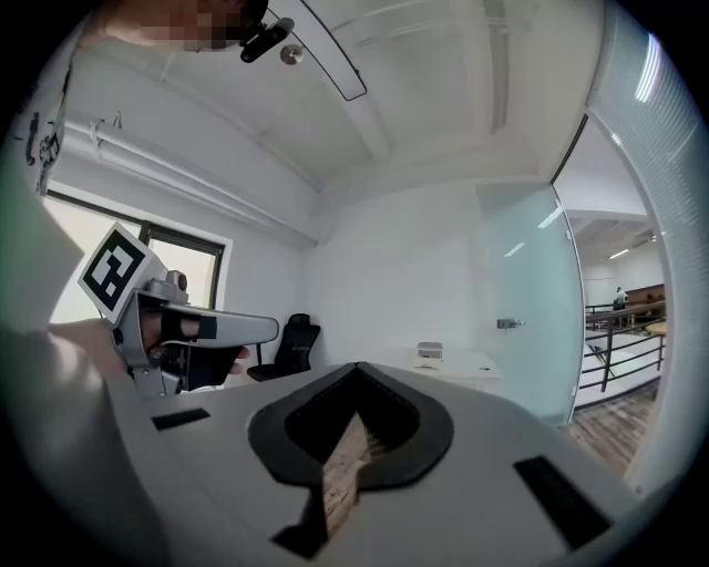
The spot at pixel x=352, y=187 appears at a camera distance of 231.2 centimetres.
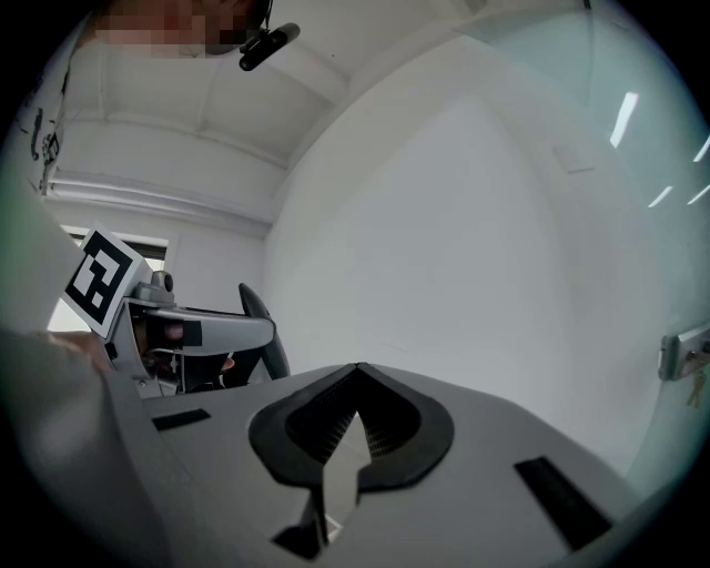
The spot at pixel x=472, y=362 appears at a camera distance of 33.1 centimetres.
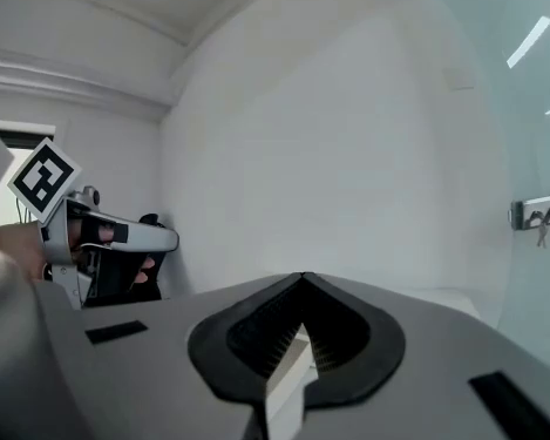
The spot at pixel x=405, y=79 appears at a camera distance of 36.7 centimetres.
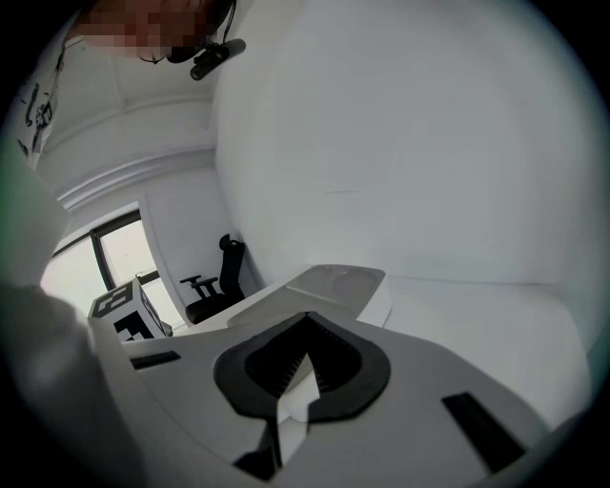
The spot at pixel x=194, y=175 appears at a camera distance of 144.3 centimetres.
